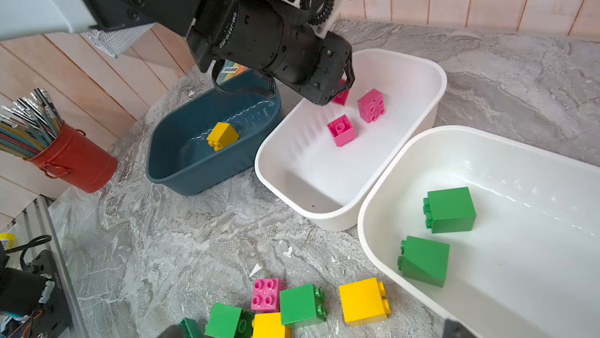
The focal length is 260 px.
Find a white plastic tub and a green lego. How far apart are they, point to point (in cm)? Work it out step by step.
White plastic tub: pixel (572, 284), depth ~ 22.5 cm
Green lego: pixel (448, 205), depth ~ 26.2 cm
Gap in the image plane ~ 10.8 cm
Depth gap = 26.2 - 22.5 = 3.7 cm
Distance = sqrt(gap in the image plane**2 + depth gap**2) = sqrt(10.8**2 + 3.7**2) = 11.4 cm
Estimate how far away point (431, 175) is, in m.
0.308
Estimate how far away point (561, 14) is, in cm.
37.0
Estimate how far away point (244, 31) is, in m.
0.201
